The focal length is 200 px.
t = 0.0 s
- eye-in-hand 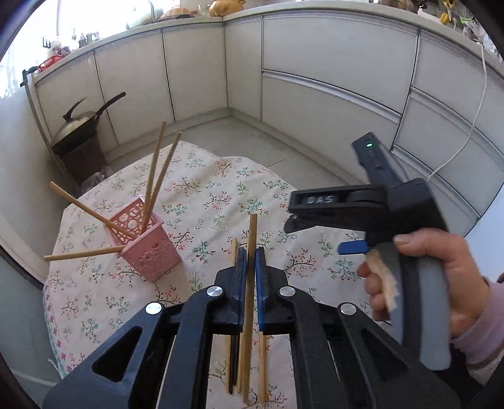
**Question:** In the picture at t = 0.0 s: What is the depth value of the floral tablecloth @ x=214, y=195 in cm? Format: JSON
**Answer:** {"answer_cm": 39.7}

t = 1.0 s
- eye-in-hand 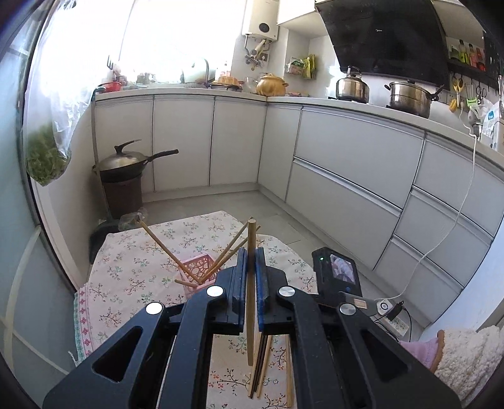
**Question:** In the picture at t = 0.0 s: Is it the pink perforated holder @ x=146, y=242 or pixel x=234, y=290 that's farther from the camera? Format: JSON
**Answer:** {"answer": "pink perforated holder @ x=146, y=242"}

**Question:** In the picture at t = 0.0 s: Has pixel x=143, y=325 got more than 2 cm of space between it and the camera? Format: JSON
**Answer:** {"answer": true}

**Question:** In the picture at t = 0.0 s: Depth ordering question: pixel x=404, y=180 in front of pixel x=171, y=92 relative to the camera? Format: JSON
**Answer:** {"answer": true}

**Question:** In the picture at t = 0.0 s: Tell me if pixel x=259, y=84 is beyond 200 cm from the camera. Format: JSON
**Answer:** {"answer": false}

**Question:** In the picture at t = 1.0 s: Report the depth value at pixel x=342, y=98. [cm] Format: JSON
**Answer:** {"answer_cm": 98.1}

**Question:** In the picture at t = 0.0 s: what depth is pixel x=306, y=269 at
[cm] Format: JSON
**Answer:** {"answer_cm": 28.3}

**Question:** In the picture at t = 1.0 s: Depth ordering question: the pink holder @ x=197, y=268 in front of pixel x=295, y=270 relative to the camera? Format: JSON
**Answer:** {"answer": true}

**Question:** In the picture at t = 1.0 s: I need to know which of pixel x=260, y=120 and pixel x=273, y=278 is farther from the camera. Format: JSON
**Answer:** {"answer": "pixel x=260, y=120"}

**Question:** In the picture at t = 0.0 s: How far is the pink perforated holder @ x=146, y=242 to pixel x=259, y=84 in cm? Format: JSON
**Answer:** {"answer_cm": 102.0}

